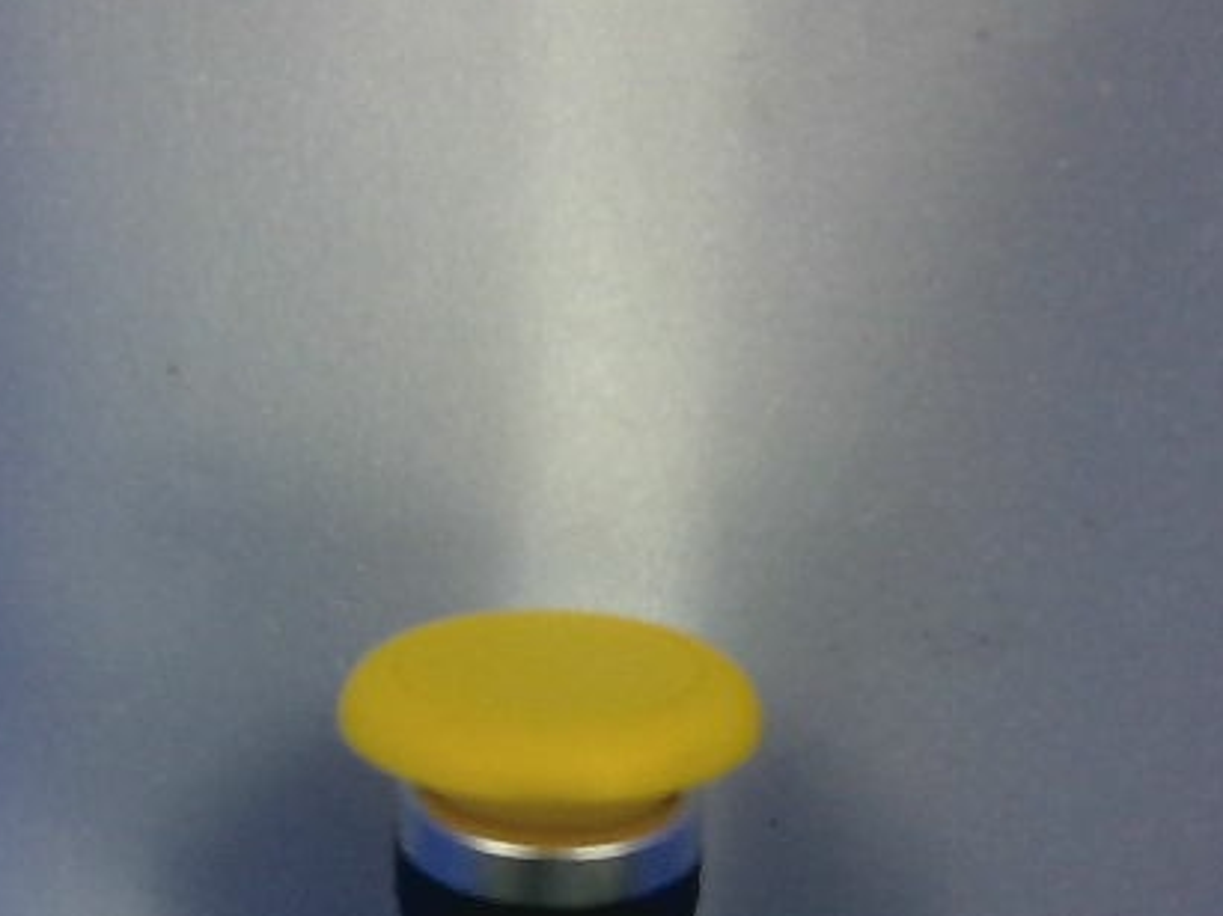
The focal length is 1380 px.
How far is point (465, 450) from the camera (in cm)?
18.4
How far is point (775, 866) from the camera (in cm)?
19.4
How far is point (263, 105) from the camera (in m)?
0.175
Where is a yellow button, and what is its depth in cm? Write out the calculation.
Pixel: (543, 721)
Endpoints: (340, 721), (760, 721)
Apparent size = 760 - 340 = 420 px
Physical size ≈ 4.3 cm
Distance from the camera = focal length · physical size / apparent size = 1380 · 4.3 / 420 = 14.1 cm
